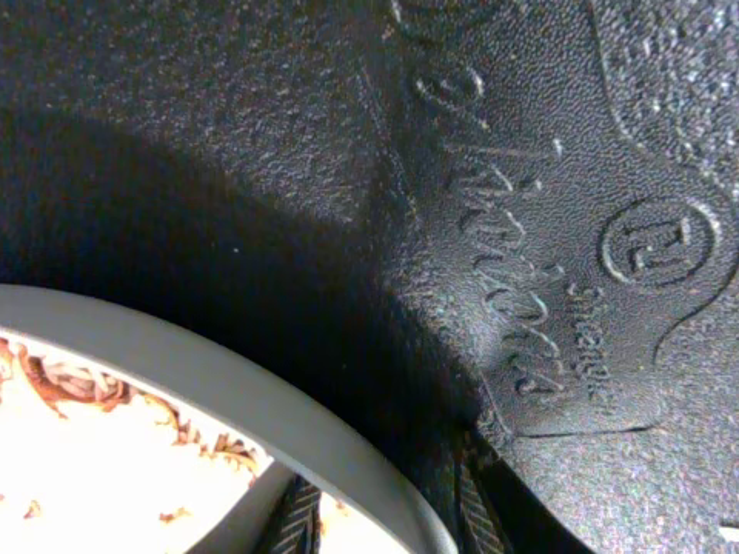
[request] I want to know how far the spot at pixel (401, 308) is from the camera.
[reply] Depth: 3.3 in.
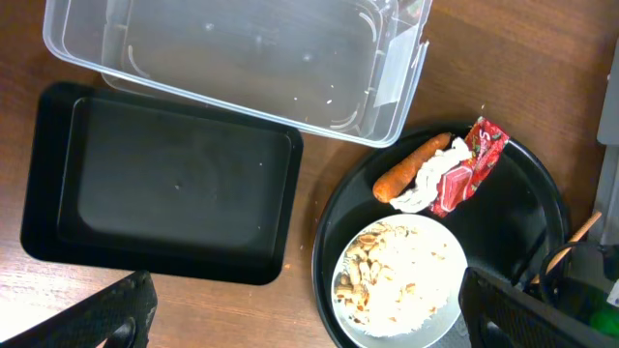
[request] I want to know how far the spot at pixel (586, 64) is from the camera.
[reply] Depth: 17.7 in.
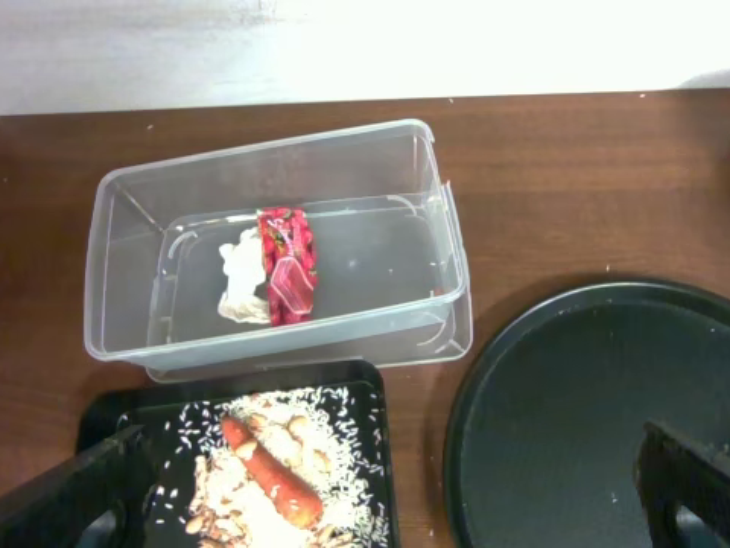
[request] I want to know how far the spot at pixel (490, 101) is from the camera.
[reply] Depth: 24.1 in.
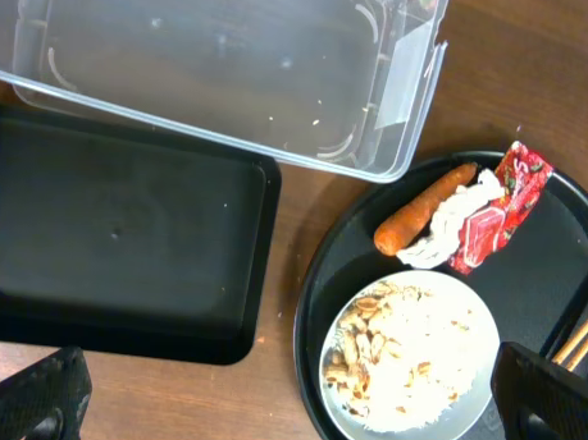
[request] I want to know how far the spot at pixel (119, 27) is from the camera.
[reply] Depth: 14.1 in.
